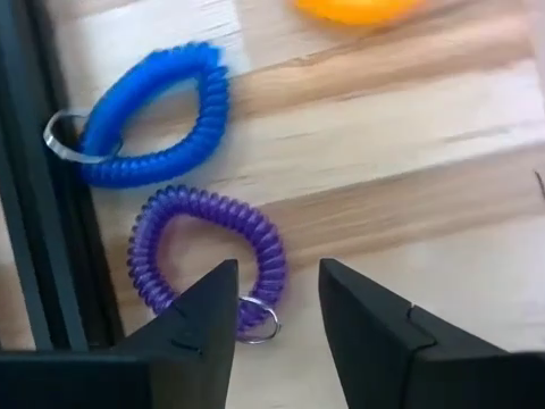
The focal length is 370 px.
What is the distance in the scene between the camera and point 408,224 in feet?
0.390

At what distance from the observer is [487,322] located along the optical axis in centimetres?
11.7

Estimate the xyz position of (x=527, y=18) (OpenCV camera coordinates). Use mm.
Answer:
(75, -55, 113)

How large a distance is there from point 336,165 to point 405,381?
7.2 cm

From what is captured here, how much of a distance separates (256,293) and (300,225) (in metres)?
0.027

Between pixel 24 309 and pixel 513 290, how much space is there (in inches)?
6.75

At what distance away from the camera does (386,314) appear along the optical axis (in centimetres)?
7.3

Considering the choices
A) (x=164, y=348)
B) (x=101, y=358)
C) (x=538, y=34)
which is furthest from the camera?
(x=538, y=34)

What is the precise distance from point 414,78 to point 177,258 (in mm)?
97

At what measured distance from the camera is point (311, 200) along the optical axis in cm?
12.2

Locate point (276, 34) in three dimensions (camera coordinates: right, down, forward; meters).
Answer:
(0.001, -0.056, 0.121)

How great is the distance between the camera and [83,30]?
0.420 ft

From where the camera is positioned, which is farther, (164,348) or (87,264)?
(87,264)

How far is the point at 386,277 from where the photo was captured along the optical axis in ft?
0.395

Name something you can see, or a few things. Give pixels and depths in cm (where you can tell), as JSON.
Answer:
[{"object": "purple coil ring", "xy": [210, 256]}, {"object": "black frame rail", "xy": [19, 170], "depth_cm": 11.2}]

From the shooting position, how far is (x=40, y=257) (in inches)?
4.42

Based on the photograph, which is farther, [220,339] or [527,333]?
[527,333]

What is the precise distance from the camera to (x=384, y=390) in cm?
7.0
